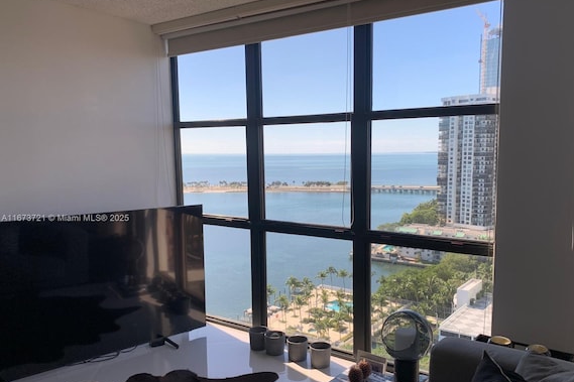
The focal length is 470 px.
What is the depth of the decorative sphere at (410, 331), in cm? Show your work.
Endpoints: (380, 334), (433, 334)
Actual size: about 27.4 cm
Size in the image = 433 - 380 = 53 px
Distance = focal length * actual size / size in the image = 470 * 27.4 / 53 = 243.0 cm
